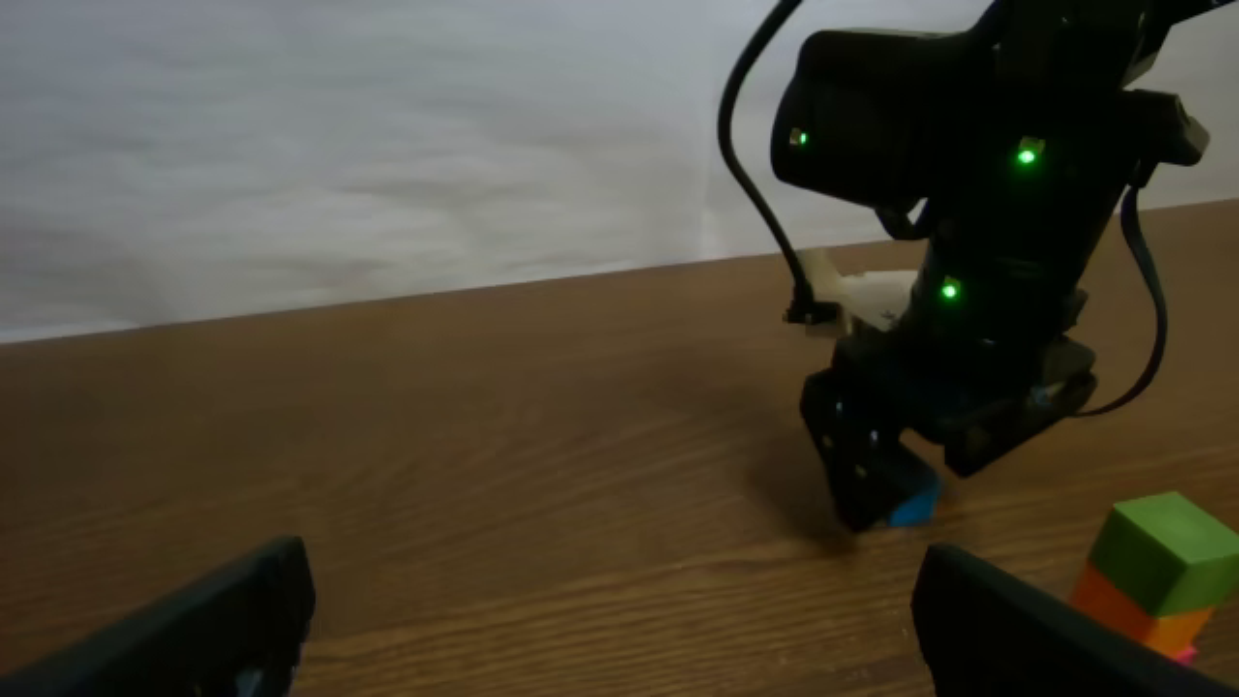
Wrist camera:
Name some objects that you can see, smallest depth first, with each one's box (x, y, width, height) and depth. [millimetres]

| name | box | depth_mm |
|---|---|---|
| green cube | [1090, 492, 149, 126] | 205 |
| orange cube | [1071, 563, 143, 95] | 231 |

